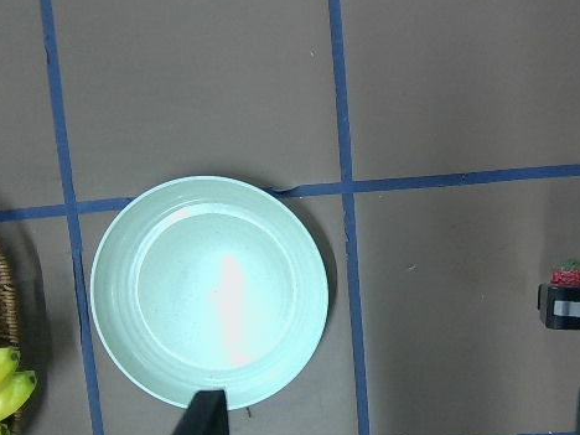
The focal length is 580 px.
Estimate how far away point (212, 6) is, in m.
0.48
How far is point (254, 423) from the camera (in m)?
0.52
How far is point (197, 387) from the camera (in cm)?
50.0
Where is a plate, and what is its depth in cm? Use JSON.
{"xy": [210, 281], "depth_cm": 49.8}
